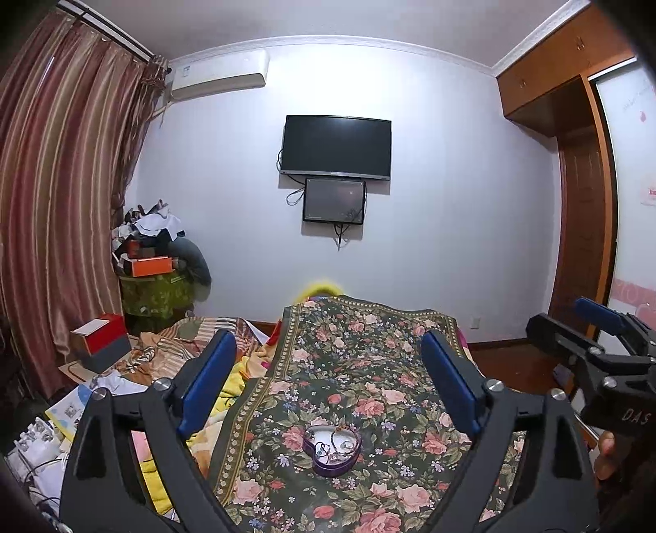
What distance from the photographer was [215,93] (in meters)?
1.569

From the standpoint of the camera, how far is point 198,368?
90 mm

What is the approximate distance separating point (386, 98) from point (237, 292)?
72.54 inches

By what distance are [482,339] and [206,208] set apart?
2503mm

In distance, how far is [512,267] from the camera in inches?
67.69

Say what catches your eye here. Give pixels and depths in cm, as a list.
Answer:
- floral bedspread (369,369): 64.4 cm

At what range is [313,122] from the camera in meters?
1.539

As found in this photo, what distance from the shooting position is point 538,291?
1745mm

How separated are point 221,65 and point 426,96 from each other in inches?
64.33

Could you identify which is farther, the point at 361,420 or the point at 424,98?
the point at 424,98

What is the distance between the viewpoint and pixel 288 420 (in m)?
0.421

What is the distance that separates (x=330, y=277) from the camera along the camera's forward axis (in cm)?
176.9

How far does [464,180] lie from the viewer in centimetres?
163.1

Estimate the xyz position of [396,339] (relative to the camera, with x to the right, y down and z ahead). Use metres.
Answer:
(0.253, 0.286, 0.901)

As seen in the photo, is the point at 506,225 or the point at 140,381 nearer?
the point at 140,381

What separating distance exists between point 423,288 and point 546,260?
4.403ft

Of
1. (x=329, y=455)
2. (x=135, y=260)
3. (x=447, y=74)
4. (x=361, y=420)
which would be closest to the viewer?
(x=329, y=455)

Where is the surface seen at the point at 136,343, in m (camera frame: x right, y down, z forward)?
(-0.890, 0.370, 0.871)
